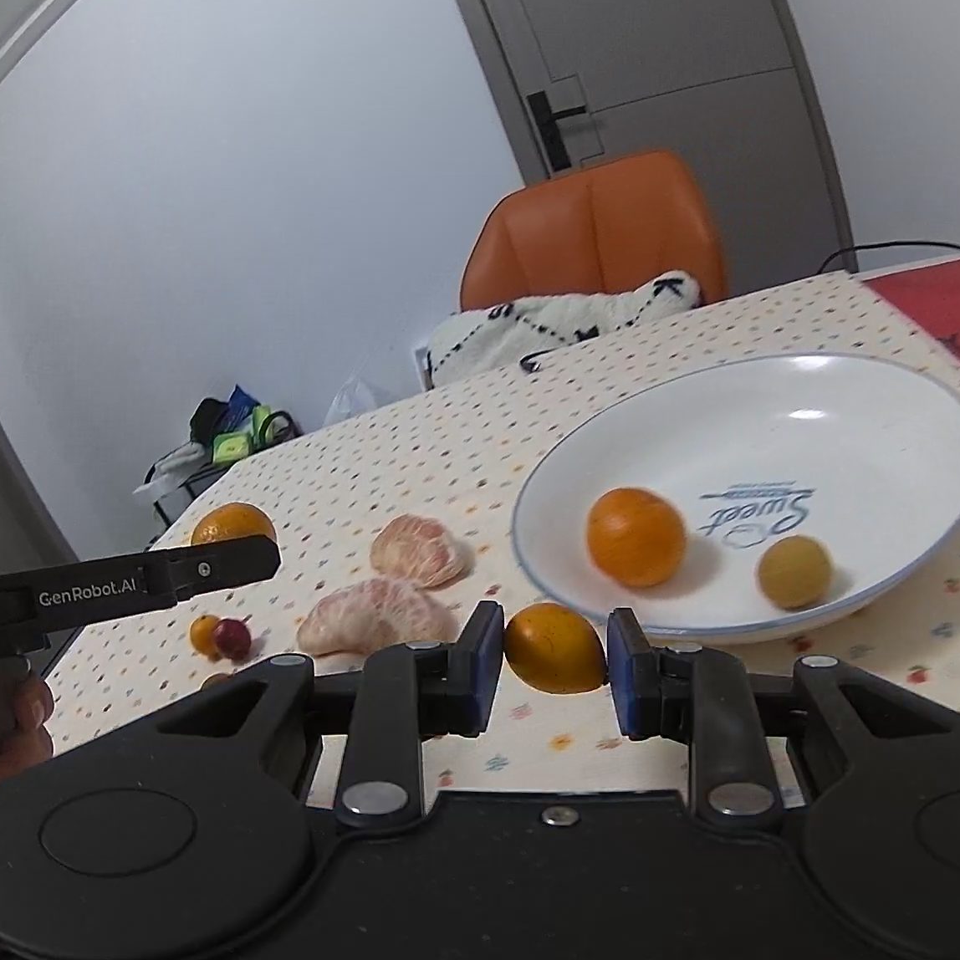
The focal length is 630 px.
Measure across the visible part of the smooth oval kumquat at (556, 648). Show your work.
True span ≈ 2.0 cm
Edge pixels: (556, 604), (556, 694)
Span in pixels = 694 − 604 = 90 px
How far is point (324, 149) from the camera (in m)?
1.603
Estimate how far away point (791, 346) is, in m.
0.439
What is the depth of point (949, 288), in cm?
44.2
